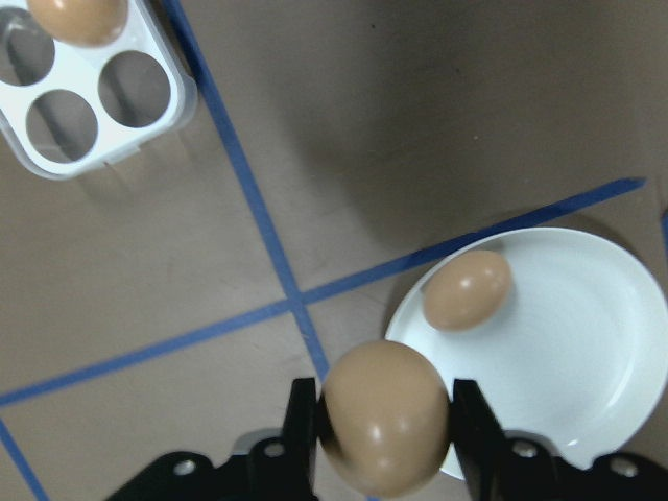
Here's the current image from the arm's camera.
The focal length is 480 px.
Guess how far the brown egg near (384, 416) is from the lens. Give it in metres. Digits only. Answer: 0.141
Guess how far the point at (362, 233) is from the lens. Give it in metres. Digits only. Answer: 0.303
Guess how far the point at (112, 461) is from the lens. Give it in metres. Digits only. Answer: 0.350
Guess how far the point at (452, 317) is from the lens. Give it in metres. Digits only. Answer: 0.278
